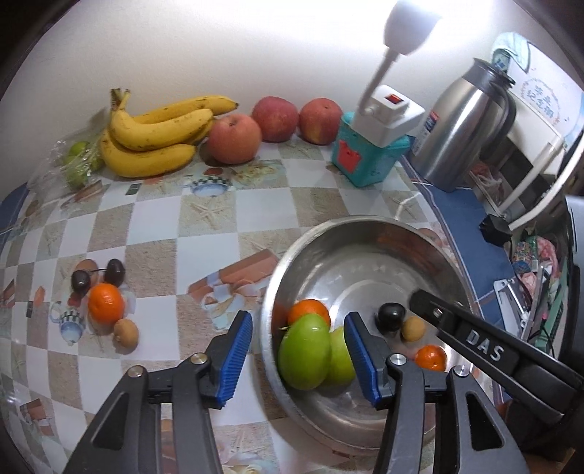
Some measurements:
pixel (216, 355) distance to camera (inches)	3.1
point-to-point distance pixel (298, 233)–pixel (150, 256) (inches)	6.4
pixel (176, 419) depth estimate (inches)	1.8
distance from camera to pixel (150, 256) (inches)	7.8
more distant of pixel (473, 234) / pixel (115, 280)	pixel (473, 234)
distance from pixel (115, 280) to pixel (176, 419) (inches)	7.6
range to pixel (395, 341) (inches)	7.9
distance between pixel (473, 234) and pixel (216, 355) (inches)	16.7
